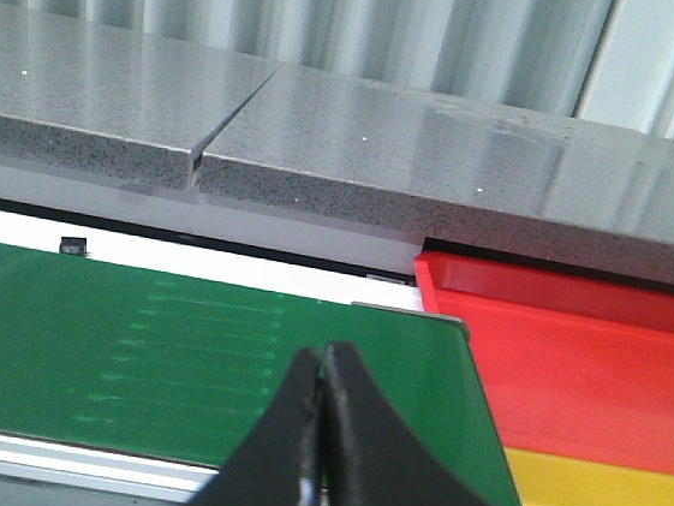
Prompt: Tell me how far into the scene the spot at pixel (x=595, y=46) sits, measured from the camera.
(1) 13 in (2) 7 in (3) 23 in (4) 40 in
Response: (4) 40 in

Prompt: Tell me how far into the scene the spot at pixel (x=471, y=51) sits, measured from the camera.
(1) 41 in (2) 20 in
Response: (1) 41 in

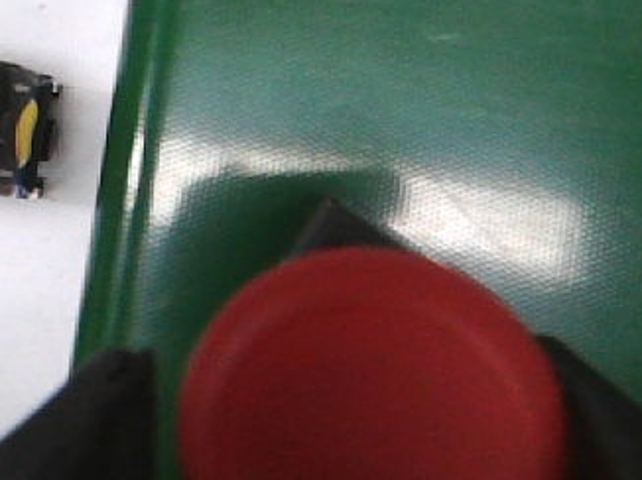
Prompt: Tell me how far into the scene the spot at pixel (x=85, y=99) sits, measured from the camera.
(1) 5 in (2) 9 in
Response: (2) 9 in

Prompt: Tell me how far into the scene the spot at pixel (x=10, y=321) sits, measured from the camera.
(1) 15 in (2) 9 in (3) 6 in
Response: (2) 9 in

